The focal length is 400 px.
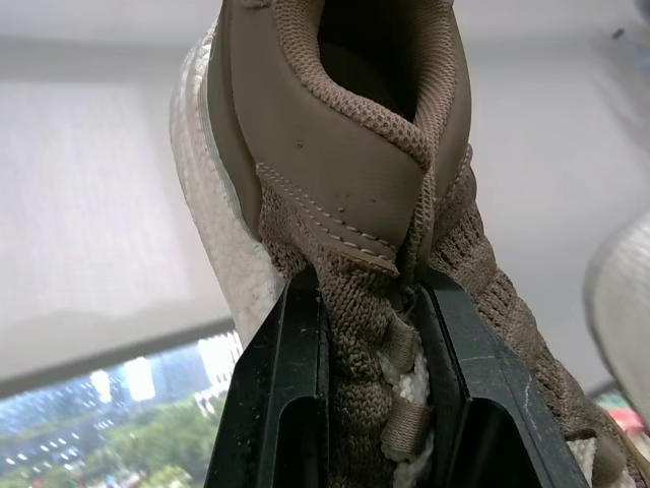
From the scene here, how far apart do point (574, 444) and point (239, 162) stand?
0.106 meters

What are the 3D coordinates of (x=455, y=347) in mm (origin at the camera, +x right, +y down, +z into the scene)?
(22, 17, 66)

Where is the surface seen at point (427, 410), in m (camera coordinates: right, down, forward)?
(0.018, 0.029, 0.069)

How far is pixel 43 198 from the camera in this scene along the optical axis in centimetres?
65.4

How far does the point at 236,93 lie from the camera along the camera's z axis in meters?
0.087

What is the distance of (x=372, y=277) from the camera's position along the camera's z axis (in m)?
0.072

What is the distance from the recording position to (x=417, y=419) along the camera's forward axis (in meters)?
0.069

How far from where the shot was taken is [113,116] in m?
0.730

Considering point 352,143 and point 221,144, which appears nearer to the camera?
point 352,143

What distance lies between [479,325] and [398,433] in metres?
0.024

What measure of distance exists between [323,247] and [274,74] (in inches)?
1.34

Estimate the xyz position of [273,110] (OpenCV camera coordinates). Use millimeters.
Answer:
(-10, -26, 77)

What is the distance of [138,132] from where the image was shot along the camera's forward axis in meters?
0.730

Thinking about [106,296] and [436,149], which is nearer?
[436,149]

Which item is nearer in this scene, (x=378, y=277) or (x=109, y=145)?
(x=378, y=277)

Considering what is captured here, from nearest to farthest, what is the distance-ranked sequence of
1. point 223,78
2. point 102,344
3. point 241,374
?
1. point 241,374
2. point 223,78
3. point 102,344

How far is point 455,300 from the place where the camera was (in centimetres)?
7.4

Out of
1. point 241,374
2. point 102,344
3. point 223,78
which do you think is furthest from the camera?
point 102,344

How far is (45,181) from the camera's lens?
0.665 meters

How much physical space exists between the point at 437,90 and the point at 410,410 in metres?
0.064

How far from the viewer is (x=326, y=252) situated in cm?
7.3

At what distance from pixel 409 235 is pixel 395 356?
0.022m
